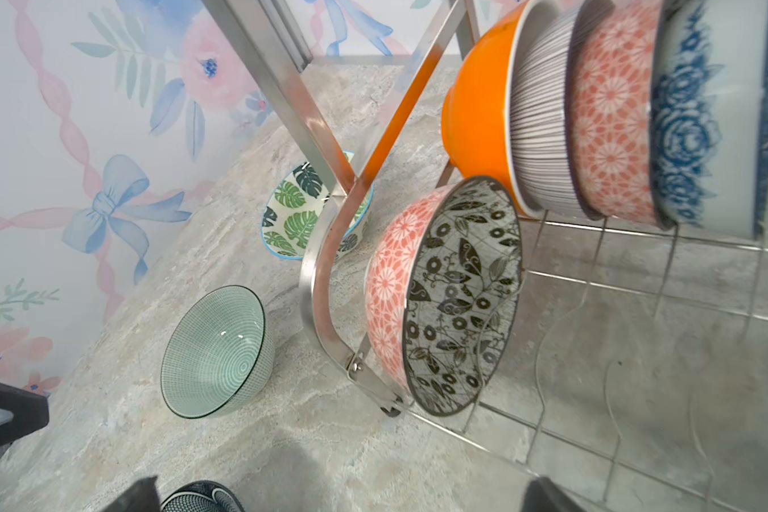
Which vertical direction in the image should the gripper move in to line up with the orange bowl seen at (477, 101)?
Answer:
up
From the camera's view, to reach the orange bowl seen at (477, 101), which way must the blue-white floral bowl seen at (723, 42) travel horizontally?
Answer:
left
